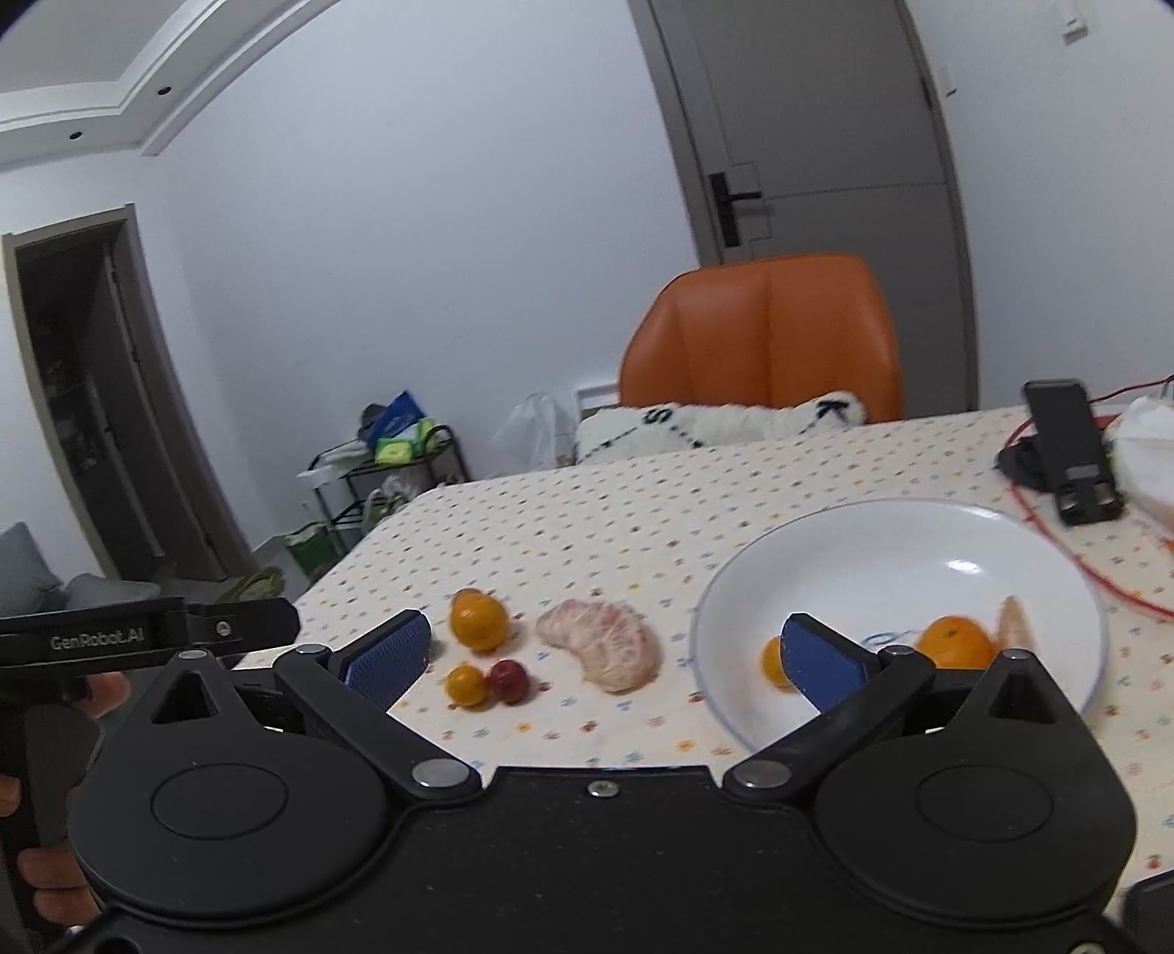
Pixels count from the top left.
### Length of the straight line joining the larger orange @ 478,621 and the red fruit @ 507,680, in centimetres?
Just about 5.2 cm.

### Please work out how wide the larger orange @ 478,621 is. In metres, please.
About 0.041 m.

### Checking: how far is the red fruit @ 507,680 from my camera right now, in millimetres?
Close to 288 mm.

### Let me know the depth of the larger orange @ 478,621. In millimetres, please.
Maybe 327 mm.

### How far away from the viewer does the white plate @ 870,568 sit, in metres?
About 0.294 m from the camera.

